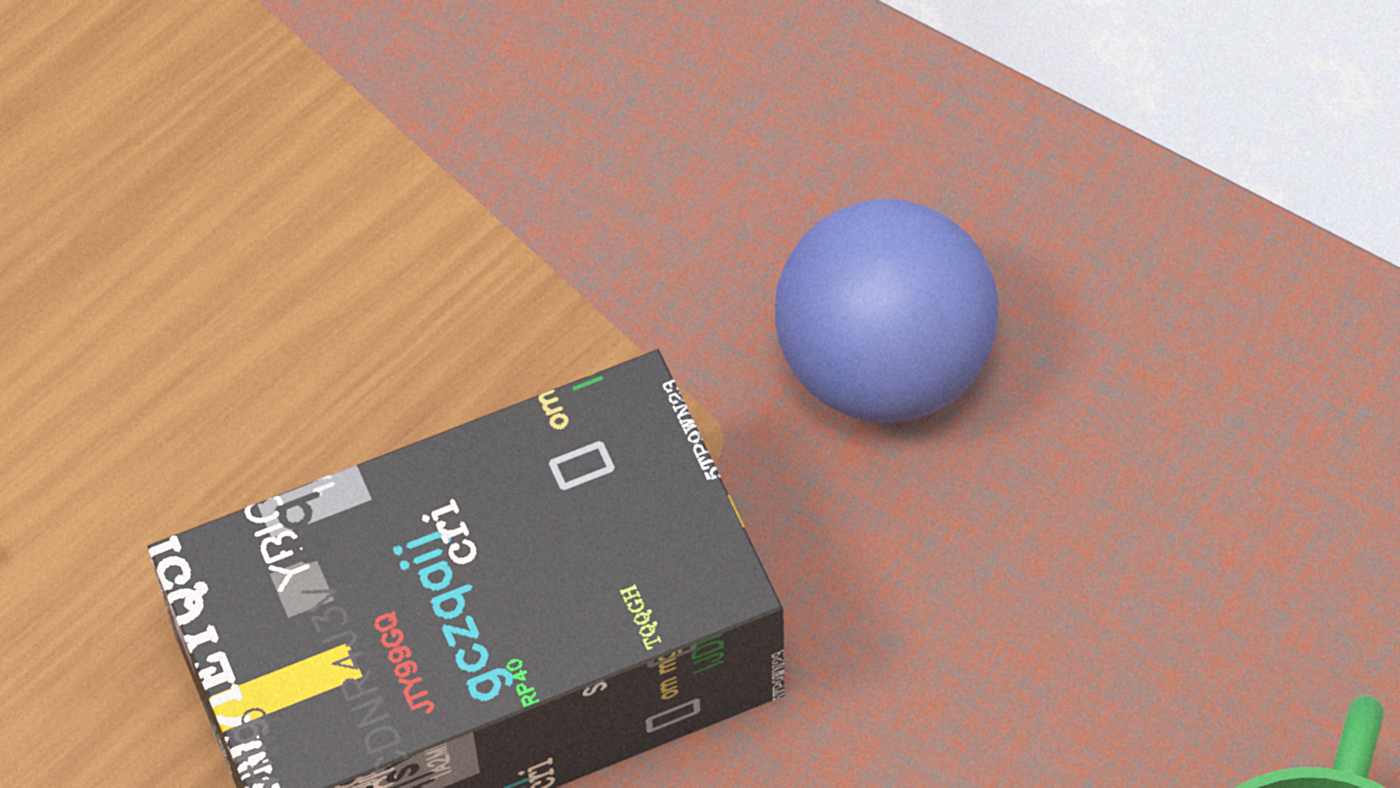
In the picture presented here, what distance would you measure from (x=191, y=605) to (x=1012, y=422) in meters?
0.260

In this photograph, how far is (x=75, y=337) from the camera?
4.456 ft

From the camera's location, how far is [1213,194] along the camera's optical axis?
137.3 cm

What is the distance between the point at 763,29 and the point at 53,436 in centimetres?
25.9

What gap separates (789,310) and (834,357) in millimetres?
21

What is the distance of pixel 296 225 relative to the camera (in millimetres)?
1375

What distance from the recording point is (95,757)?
129.4 cm

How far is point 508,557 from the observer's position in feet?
4.104

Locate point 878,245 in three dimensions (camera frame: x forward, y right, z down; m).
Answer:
(1.291, 0.052, -0.043)

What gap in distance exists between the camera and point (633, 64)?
1400 mm

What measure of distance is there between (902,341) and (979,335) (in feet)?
0.088

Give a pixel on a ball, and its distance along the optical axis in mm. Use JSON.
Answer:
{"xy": [886, 310], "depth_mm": 1285}

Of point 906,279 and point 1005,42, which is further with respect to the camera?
point 1005,42

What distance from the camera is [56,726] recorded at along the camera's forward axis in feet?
4.260

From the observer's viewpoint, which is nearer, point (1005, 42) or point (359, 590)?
point (359, 590)

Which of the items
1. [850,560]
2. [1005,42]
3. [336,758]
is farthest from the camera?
[1005,42]

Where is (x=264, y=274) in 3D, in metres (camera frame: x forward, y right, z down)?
(1.367, -0.135, -0.037)

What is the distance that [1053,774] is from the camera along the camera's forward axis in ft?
4.214
